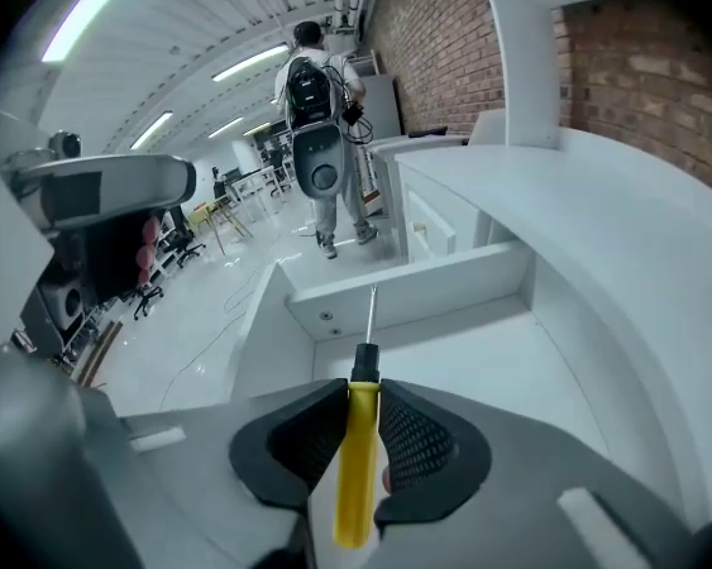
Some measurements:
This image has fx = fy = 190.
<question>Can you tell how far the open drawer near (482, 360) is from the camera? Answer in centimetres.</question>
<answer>17.2 centimetres</answer>
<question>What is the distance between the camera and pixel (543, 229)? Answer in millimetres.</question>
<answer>103 millimetres</answer>
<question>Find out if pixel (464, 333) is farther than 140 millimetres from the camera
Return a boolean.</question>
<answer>True</answer>
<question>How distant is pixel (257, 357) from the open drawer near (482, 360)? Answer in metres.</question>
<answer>0.219 metres</answer>
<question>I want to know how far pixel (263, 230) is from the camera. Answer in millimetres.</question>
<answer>2702 millimetres</answer>
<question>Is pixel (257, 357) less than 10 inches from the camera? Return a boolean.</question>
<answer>True</answer>
